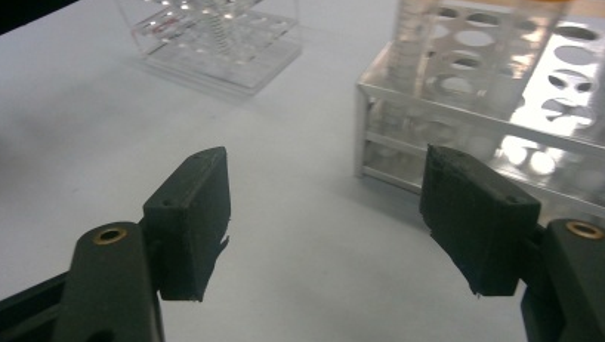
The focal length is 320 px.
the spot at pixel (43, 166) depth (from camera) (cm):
24.5
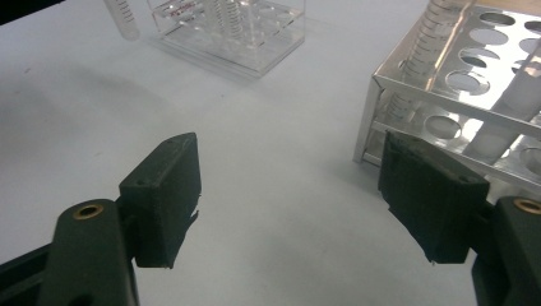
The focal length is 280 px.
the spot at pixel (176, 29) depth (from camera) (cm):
33.7
